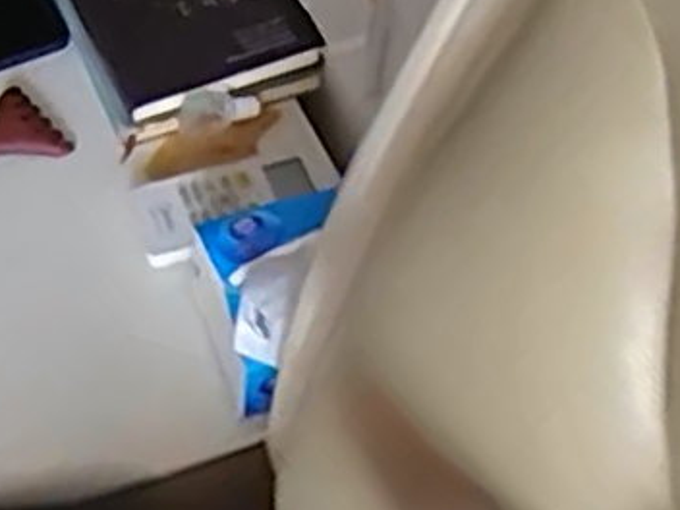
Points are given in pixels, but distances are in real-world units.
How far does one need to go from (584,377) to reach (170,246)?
1.442 ft

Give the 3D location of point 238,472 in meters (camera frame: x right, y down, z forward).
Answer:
(-0.058, 0.123, 0.704)

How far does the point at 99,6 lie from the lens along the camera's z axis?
2.791 ft

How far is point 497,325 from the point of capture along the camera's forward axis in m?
0.381

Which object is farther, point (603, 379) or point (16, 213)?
point (16, 213)

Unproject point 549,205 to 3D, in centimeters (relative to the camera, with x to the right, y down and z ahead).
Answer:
(6.0, -1.4, 36.3)

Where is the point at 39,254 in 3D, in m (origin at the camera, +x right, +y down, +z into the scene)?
(-0.230, 0.000, 0.936)

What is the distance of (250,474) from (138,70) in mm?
284

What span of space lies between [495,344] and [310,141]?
47.3 cm

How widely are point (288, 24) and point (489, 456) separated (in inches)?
20.39

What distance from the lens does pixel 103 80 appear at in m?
0.823

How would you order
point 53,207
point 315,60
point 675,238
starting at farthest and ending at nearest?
point 53,207, point 315,60, point 675,238

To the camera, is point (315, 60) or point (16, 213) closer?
point (315, 60)

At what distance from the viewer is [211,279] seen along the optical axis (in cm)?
71.6

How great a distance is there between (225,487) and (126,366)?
0.796 ft

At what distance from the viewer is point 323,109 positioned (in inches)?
33.85

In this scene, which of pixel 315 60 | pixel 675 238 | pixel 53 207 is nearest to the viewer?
pixel 675 238

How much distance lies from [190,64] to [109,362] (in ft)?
0.778

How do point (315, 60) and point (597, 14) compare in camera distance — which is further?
point (315, 60)

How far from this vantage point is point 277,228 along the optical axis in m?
0.697

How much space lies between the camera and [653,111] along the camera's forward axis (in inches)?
12.98

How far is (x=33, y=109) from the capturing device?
0.826 meters

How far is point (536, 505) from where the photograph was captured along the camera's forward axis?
36.7 centimetres
